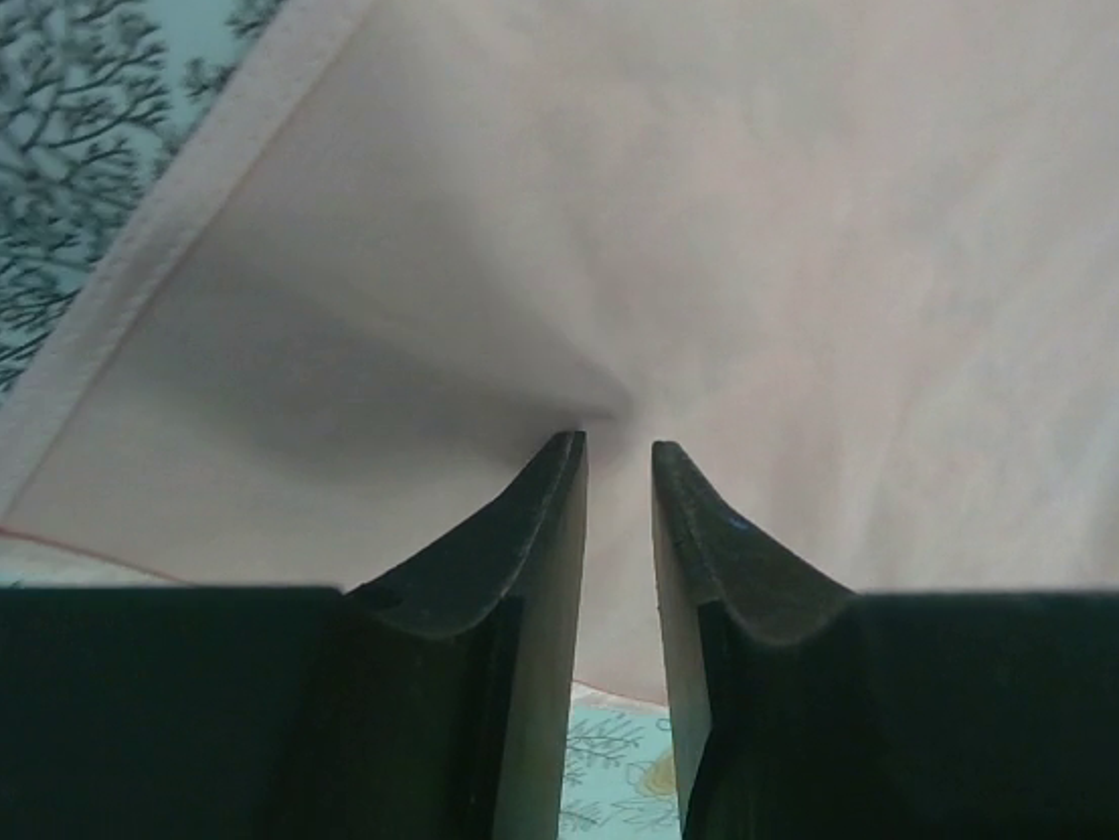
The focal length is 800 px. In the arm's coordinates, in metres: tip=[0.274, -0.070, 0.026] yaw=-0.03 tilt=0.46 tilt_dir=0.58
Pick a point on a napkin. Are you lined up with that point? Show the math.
Napkin: at (802, 173)
Where the gripper would land: (599, 428)
Error right in the image ≈ 0.037 m
Error up in the image ≈ 0.049 m
Image right, in the arm's axes = (cos(yaw), sin(yaw)) = (cos(-0.03), sin(-0.03)) = (1.000, -0.030)
Image up, in the arm's axes = (-sin(yaw), cos(yaw)) = (0.030, 1.000)
Move = error right · image right + error up · image up = 0.037 · (1.000, -0.030) + 0.049 · (0.030, 1.000) = (0.038, 0.048) m
Target = tip + move = (0.274, -0.070) + (0.038, 0.048) = (0.312, -0.022) m
Distance to move = √(0.038² + 0.048²) = 0.061 m
Lined up (within 0.02 m)? 0.061 ≥ 0.02, so no
